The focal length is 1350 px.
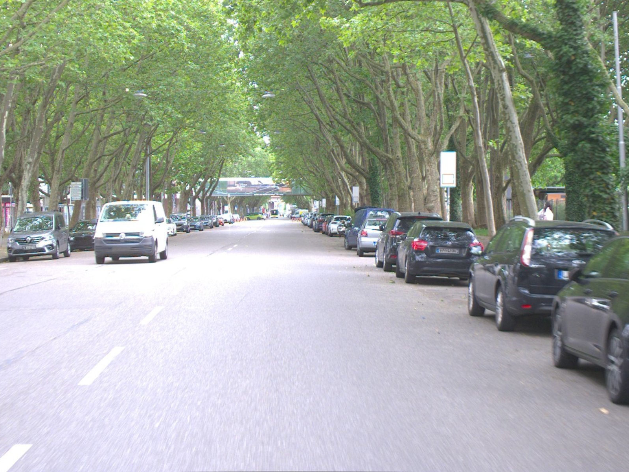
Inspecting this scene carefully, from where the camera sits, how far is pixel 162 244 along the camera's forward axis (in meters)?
41.6

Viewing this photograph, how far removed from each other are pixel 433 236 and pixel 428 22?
1205 cm

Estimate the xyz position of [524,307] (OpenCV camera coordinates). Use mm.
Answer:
(2737, 926, 17646)

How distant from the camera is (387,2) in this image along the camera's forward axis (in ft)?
113

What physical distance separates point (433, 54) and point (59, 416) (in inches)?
1645

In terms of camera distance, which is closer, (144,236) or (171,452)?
(171,452)

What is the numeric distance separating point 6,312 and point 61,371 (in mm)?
7573

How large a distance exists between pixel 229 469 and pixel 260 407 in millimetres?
2513

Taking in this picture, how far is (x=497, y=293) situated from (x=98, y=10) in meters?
34.7

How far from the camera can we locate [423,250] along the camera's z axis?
30.0 metres

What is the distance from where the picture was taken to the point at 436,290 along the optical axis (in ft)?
88.0

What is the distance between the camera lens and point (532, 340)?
17.0 m

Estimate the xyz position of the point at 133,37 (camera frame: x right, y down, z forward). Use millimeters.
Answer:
(-7527, -8163, 55758)

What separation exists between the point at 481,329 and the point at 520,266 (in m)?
1.04

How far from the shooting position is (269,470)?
799 cm

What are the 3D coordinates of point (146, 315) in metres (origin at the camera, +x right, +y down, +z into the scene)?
(-2.38, 1.12, 18.96)

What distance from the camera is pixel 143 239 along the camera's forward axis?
41492 millimetres

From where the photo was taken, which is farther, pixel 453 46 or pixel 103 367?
pixel 453 46

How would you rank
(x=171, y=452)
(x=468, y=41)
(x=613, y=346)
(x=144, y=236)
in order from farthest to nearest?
(x=468, y=41), (x=144, y=236), (x=613, y=346), (x=171, y=452)

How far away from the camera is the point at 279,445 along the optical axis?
8778 millimetres

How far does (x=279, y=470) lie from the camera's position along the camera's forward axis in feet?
26.2

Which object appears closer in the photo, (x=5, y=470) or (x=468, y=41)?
(x=5, y=470)

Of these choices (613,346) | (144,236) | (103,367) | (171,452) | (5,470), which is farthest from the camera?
(144,236)
